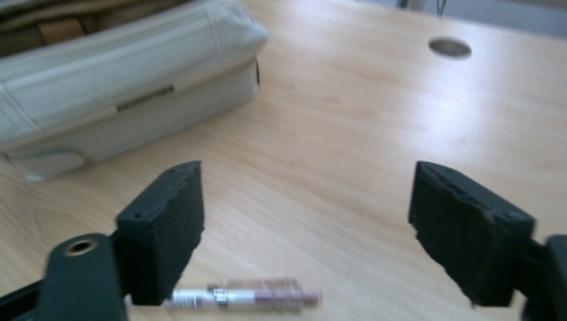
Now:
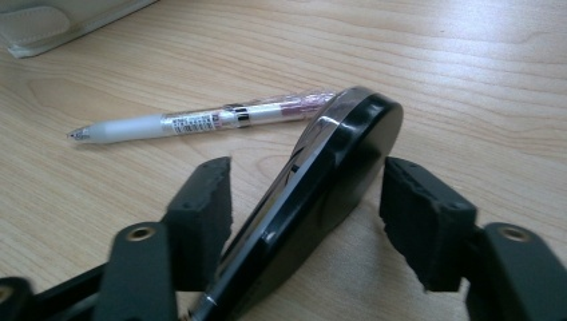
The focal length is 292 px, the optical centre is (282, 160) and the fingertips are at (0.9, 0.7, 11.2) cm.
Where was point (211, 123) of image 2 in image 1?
[195, 306]
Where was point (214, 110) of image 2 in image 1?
[198, 290]
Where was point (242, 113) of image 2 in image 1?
[222, 298]
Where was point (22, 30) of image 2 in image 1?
[41, 167]
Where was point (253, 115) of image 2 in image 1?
[231, 302]
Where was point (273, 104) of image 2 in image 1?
[248, 291]
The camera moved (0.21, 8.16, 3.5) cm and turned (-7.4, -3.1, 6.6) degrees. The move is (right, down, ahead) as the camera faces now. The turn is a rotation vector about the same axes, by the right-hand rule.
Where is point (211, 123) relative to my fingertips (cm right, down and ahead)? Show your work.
Match in image 1: (195, 306)
Lens distortion: small
Corrected for the turn = (195, 306) rotated by (7.4, 3.1, -6.6) degrees = (230, 267)
Shift in y = 267 − 123 = 144 px
Pixels from centre = 267 − 160 = 107 px
Depth = (focal length × move down − pixels from centre × move ahead) ÷ shift = (292 × 8.16 − 107 × 3.5) ÷ 144 = (2382.72 − 374.5) ÷ 144 = 2008.22 ÷ 144 = 13.9 cm
Right of the camera = (x − centre x) × depth ÷ focal length = (211 − 282) × 13.9 ÷ 292 = -3.4 cm
Down from the camera = (y − centre y) × depth ÷ focal length = (123 − 160) × 13.9 ÷ 292 = -1.8 cm
From the fingertips = (right, down, depth) − fingertips = (-3.4, -1.8, 13.9) − (0.9, 0.7, 11.2) = (-4.3, -2.5, 2.7) cm
Between the fingers? no
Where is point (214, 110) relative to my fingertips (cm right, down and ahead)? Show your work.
Match in image 1: (198, 290)
Lens distortion: small
Corrected for the turn = (198, 290) rotated by (7.4, 3.1, -6.6) degrees = (231, 253)
Shift in y = 253 − 110 = 143 px
Pixels from centre = 253 − 160 = 93 px
Depth = (focal length × move down − pixels from centre × move ahead) ÷ shift = (292 × 8.16 − 93 × 3.5) ÷ 143 = (2382.72 − 325.5) ÷ 143 = 2057.22 ÷ 143 = 14.4 cm
Right of the camera = (x − centre x) × depth ÷ focal length = (214 − 282) × 14.4 ÷ 292 = -3.4 cm
Down from the camera = (y − centre y) × depth ÷ focal length = (110 − 160) × 14.4 ÷ 292 = -2.5 cm
From the fingertips = (right, down, depth) − fingertips = (-3.4, -2.5, 14.4) − (0.9, 0.7, 11.2) = (-4.3, -3.2, 3.2) cm
Between the fingers? no
